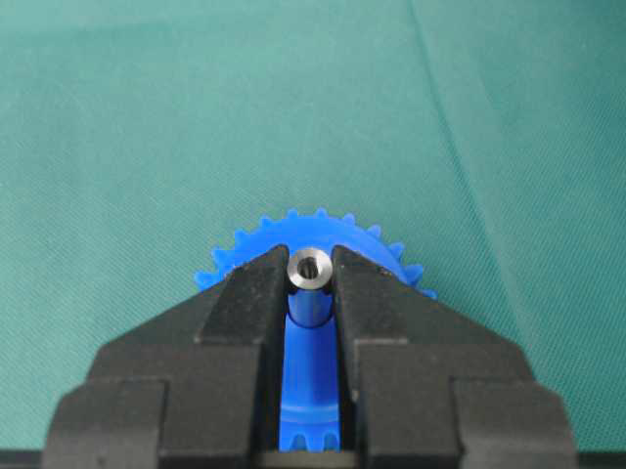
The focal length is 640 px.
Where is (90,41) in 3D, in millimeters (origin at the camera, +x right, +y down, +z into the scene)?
(-98, -91, 285)

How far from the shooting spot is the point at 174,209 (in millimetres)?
246

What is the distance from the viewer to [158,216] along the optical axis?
9.65 inches

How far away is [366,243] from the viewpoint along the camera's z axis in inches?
7.52

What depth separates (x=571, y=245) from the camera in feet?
0.785

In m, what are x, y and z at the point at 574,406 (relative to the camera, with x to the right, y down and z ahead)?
(0.088, 0.054, 0.211)

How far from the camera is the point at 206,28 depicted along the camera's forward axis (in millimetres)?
289

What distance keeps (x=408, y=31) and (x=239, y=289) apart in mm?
207

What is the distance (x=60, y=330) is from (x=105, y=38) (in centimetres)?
13.8

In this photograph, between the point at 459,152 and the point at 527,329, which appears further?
the point at 459,152

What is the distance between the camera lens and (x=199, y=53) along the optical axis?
0.282 meters

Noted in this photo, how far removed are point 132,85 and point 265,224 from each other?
4.53 inches

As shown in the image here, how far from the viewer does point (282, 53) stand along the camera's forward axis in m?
0.282

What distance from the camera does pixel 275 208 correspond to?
24.7 centimetres

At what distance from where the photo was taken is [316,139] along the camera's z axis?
0.261m

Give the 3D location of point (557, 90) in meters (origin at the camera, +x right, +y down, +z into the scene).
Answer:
(0.106, -0.066, 0.273)

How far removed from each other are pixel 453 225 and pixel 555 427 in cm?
16.9

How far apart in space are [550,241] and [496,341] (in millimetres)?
157

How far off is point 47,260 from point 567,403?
191 millimetres

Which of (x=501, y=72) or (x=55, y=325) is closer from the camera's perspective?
(x=55, y=325)

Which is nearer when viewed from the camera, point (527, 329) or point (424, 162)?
point (527, 329)
